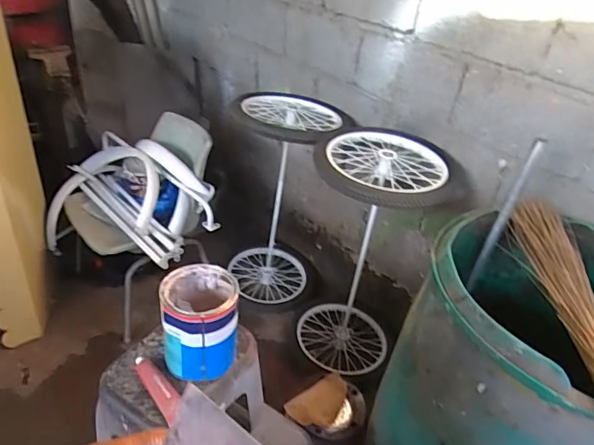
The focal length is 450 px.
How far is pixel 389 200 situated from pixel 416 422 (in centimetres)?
56.8

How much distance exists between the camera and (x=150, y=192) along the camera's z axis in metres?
1.774

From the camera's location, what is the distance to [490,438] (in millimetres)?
878

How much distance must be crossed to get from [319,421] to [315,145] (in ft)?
2.940

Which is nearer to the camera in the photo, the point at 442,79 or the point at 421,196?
the point at 421,196

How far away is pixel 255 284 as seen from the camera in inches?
82.17

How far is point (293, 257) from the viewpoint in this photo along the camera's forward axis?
2.181 metres

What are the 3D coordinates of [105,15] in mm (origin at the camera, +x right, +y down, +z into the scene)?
(-954, -1034, 2260)

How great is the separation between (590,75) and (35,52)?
171.4cm

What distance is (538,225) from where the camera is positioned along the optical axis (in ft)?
3.624

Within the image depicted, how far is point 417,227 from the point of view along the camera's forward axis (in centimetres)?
167.4

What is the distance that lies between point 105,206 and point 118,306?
17.28 inches

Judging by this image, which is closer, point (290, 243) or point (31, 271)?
point (31, 271)

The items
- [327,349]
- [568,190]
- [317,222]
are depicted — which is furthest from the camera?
[317,222]

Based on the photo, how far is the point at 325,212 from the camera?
7.215 ft

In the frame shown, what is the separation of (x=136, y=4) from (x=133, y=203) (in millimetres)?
1210

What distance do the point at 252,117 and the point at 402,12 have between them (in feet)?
1.973

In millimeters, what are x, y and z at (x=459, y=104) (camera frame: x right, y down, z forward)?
(486, -353, 1351)

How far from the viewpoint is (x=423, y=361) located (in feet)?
3.342

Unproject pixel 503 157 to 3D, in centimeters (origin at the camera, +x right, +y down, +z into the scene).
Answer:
(60.1, -18.8, 131.8)

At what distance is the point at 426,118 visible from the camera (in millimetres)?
1460

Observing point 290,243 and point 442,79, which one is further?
point 290,243

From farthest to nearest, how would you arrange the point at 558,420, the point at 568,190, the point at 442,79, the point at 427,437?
the point at 442,79, the point at 568,190, the point at 427,437, the point at 558,420
